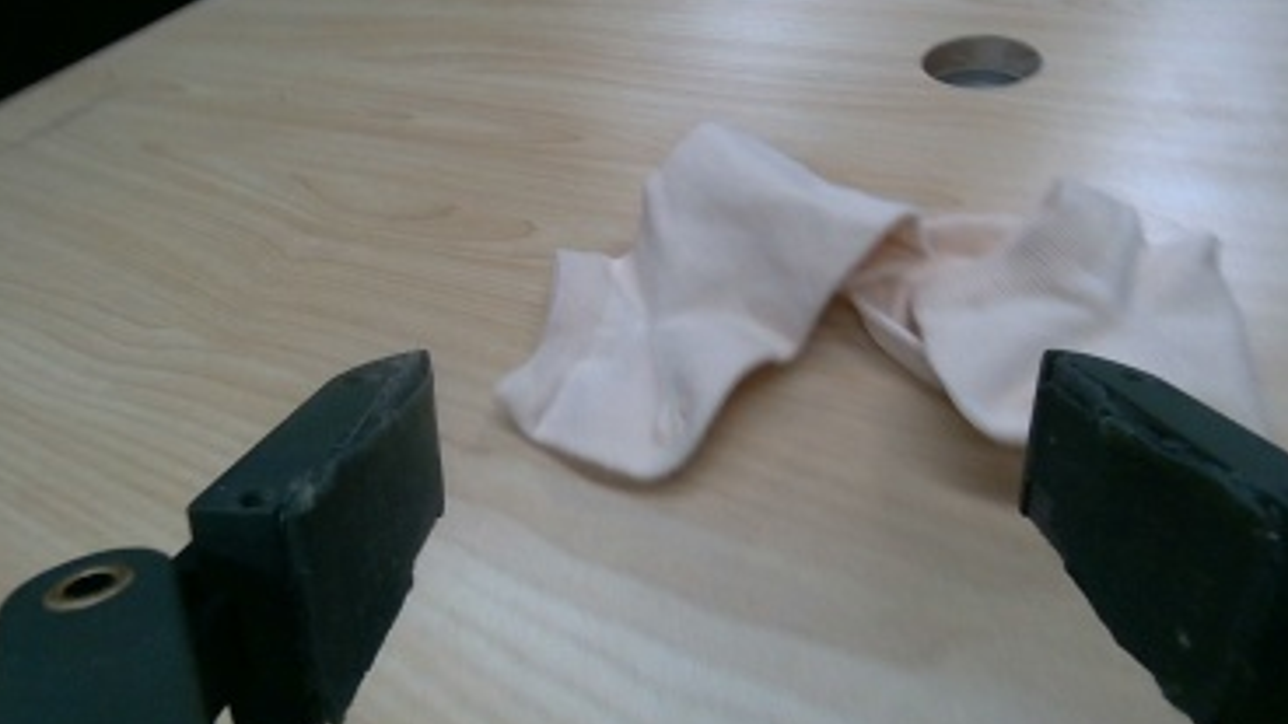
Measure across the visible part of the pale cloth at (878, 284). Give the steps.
Physical size ≈ 19.8 cm
Edges: (551, 313), (1217, 255)
Size in pixels = sqrt((1217 - 551)^2 + (313 - 255)^2) = 669 px
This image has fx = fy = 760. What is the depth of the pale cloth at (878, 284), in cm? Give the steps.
Depth = focal length * physical size / size in pixels = 760 * 19.8 / 669 = 22.5 cm
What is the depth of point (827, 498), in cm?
19.4
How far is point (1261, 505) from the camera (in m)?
0.06
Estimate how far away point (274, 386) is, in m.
0.26
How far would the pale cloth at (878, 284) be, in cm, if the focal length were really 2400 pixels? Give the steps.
Depth = focal length * physical size / size in pixels = 2400 * 19.8 / 669 = 71.0 cm
